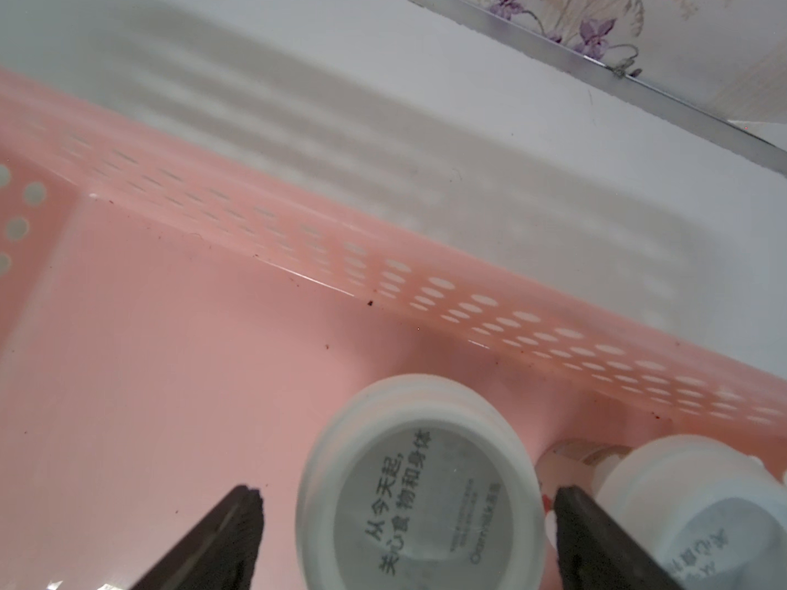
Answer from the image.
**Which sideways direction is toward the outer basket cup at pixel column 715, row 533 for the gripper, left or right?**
Right.

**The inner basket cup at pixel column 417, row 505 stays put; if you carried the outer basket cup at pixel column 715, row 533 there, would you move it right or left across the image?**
Left.

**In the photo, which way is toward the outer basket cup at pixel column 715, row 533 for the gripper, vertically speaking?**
Down.

